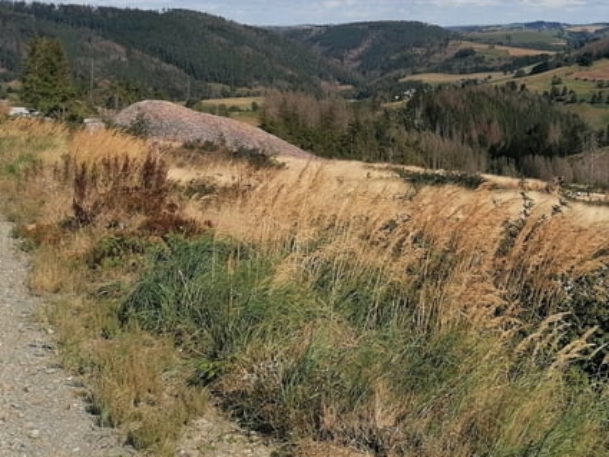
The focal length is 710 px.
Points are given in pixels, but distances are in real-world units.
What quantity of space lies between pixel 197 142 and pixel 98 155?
17.8 m

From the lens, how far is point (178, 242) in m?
9.57

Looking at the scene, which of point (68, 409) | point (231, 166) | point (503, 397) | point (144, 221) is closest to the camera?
point (503, 397)

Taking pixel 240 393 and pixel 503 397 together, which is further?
pixel 240 393

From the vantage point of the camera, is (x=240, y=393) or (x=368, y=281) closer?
(x=240, y=393)

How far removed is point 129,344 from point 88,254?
11.8 ft

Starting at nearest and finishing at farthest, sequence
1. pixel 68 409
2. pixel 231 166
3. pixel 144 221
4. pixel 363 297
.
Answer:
pixel 68 409 < pixel 363 297 < pixel 144 221 < pixel 231 166

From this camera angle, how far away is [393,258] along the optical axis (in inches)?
289

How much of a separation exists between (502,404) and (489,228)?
2426mm

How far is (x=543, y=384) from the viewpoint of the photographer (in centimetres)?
470

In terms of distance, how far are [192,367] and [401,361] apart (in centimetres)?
186

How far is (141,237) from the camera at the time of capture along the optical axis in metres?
10.2

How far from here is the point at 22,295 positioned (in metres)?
8.94

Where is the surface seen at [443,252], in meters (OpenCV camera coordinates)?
(1.38, 0.24, 6.94)

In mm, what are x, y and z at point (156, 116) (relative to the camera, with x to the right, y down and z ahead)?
(-7704, -6107, 39564)

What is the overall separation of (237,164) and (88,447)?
58.2ft

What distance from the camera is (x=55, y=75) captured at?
52.7 m

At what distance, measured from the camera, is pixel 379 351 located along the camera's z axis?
570cm

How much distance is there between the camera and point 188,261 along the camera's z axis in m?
8.47

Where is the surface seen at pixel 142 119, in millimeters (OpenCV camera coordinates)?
(-8091, -5703, 37988)

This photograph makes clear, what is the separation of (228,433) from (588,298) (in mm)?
3168

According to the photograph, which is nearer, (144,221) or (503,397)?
(503,397)

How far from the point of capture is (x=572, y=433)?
4.07 metres
